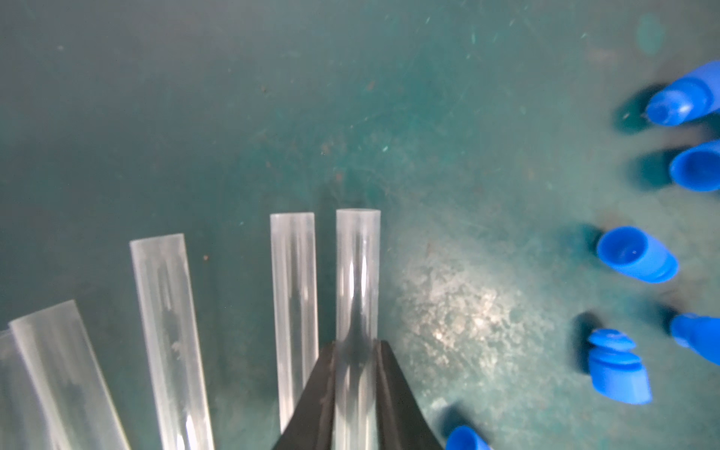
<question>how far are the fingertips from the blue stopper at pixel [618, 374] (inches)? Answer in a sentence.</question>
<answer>The distance from the fingertips to the blue stopper at pixel [618, 374] is 3.7 in.</answer>
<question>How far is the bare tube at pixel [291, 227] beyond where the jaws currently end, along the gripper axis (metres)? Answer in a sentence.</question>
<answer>Depth-wise, along the approach, the bare tube at pixel [291, 227] lies in front of the fingers by 0.019 m.</answer>
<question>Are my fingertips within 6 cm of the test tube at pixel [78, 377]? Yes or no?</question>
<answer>No</answer>
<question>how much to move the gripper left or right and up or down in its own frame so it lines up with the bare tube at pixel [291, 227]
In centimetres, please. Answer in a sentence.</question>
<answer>The in-plane displacement from the gripper axis to the bare tube at pixel [291, 227] amounts to 2.4 cm to the left and 4.4 cm up.</answer>
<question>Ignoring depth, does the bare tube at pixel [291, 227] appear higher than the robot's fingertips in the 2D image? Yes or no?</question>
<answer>Yes.</answer>
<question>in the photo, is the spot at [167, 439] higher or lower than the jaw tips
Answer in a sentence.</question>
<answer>The spot at [167, 439] is lower in the photo.</answer>
